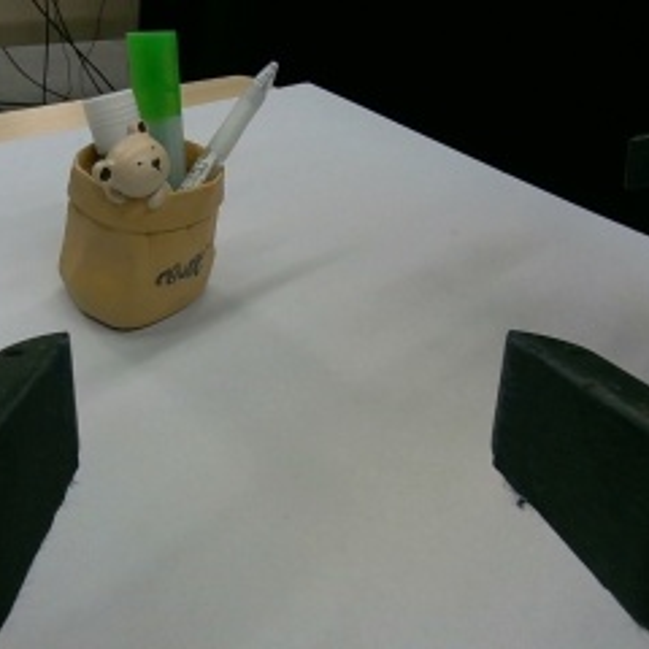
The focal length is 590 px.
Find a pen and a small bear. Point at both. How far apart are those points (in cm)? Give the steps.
Pen: at (231, 139), depth: about 30.3 cm
Small bear: at (131, 171), depth: about 24.7 cm
Difference across the image: about 5.2 cm
Depth difference = 30.3 - 24.7 = 5.6 cm
Total distance = sqrt(difference across the image^2 + depth difference^2) = sqrt(5.2^2 + 5.6^2) = 7.6 cm
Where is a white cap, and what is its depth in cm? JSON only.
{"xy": [112, 109], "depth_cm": 27.8}
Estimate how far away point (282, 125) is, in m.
0.572
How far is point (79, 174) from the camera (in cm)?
27.3
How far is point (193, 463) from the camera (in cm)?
25.3
